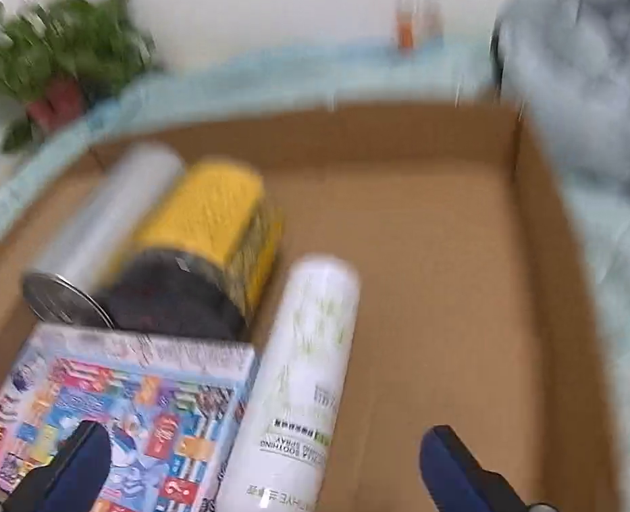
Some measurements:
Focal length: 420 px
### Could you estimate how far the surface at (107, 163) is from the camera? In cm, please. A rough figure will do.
42 cm.

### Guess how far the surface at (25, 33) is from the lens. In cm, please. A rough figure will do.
Estimated at 64 cm.

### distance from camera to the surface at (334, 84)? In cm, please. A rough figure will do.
Maybe 71 cm.

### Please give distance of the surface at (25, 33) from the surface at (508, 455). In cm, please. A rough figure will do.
102 cm

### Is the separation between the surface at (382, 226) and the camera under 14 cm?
no

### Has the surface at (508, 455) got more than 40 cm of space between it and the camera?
no

